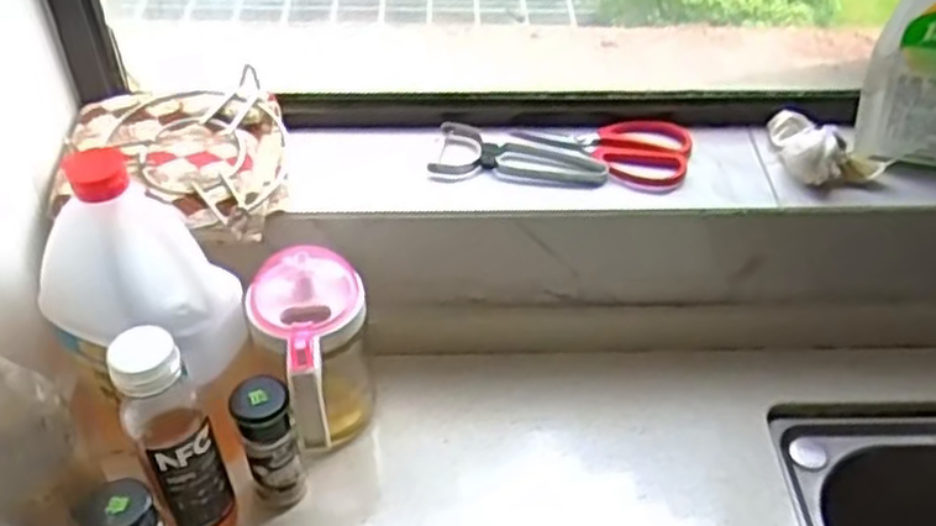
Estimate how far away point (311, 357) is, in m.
0.613
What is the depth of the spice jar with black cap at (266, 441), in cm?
63.0
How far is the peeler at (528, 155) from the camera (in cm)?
71.9
